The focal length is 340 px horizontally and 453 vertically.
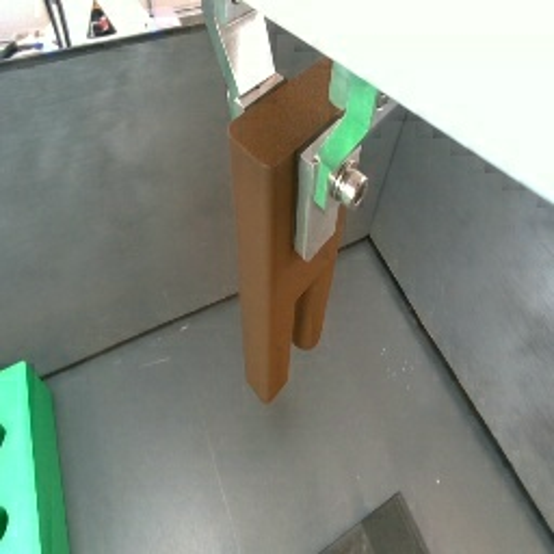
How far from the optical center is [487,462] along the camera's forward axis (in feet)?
1.050

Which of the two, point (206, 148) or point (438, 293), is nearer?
point (206, 148)

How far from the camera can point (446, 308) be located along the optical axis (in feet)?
1.195

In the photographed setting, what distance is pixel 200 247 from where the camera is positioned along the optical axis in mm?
361

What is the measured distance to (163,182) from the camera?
34.0 centimetres

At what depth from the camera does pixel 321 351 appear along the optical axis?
364 millimetres

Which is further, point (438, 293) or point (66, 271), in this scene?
point (438, 293)

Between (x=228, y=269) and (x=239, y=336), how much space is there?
57 millimetres

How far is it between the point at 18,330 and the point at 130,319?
0.098 metres

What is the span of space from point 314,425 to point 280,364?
140 millimetres

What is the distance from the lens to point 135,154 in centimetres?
32.8

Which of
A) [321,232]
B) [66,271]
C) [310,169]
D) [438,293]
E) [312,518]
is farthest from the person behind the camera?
[438,293]

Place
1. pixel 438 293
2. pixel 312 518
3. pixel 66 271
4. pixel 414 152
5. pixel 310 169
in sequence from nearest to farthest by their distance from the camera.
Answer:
1. pixel 310 169
2. pixel 312 518
3. pixel 66 271
4. pixel 438 293
5. pixel 414 152

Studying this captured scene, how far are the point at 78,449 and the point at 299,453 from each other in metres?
0.202

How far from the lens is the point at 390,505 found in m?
0.270

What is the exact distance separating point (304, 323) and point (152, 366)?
7.62 inches

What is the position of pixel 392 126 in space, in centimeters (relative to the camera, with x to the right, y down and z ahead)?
(15.3, -14.1, 41.9)

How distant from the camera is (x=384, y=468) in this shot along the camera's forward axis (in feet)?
1.025

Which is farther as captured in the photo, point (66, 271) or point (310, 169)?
point (66, 271)

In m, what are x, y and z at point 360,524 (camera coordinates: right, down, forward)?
(0.076, 0.158, 0.284)

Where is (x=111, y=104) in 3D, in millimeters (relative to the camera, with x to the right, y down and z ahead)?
(-150, -122, 316)

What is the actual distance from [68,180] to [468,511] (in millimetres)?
430

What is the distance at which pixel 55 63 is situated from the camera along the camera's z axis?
0.299 meters
